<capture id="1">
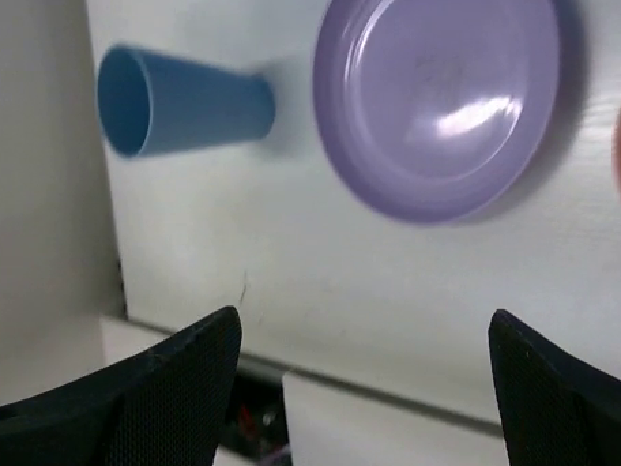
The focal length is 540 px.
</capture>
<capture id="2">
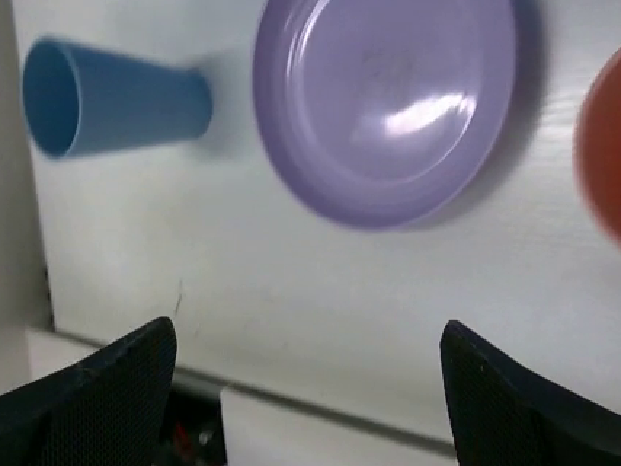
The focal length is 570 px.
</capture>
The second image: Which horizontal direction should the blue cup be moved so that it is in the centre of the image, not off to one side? right
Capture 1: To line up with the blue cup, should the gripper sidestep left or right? left
